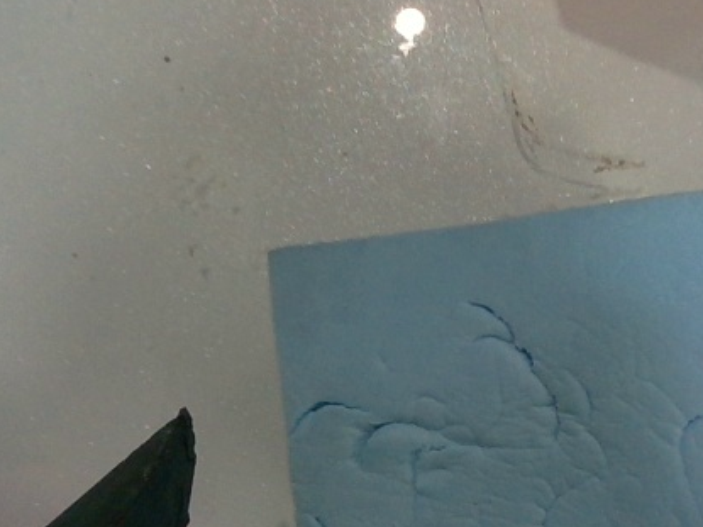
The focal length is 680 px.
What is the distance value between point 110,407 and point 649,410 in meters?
0.120

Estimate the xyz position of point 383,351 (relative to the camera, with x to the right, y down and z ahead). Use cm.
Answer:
(0.4, 1.0, 7.8)

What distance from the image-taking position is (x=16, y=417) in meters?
0.157

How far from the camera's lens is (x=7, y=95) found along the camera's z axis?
0.167 meters

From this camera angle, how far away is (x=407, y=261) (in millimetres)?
80

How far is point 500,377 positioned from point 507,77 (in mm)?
92

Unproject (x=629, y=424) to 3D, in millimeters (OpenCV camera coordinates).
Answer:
(31, 18, 73)

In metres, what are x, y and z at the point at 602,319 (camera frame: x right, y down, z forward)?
(0.029, 0.006, 0.075)

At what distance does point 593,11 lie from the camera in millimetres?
147

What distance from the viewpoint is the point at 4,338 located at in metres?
0.160

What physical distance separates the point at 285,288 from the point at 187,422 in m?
0.032

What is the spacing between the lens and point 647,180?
0.140 meters

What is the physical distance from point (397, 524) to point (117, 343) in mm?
99

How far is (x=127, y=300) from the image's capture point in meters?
0.156

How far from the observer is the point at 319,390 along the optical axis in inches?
3.10

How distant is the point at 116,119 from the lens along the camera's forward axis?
6.36 inches

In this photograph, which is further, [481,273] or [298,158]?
[298,158]

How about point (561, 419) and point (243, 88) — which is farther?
point (243, 88)

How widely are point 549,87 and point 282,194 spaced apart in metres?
0.064

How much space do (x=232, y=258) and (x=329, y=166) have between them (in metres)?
0.030

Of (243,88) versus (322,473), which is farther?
(243,88)
